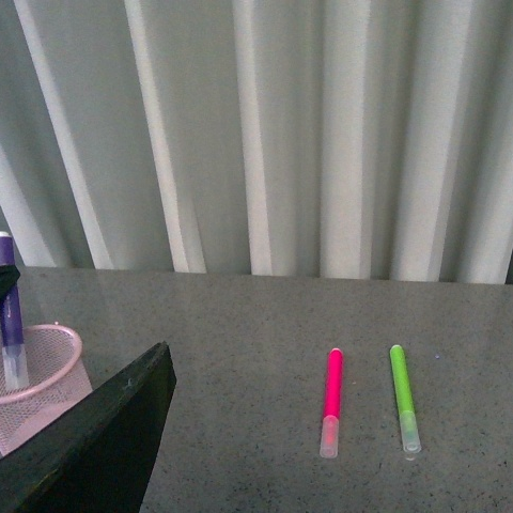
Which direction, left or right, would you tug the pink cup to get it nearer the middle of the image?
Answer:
right
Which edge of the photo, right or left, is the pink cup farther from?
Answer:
right
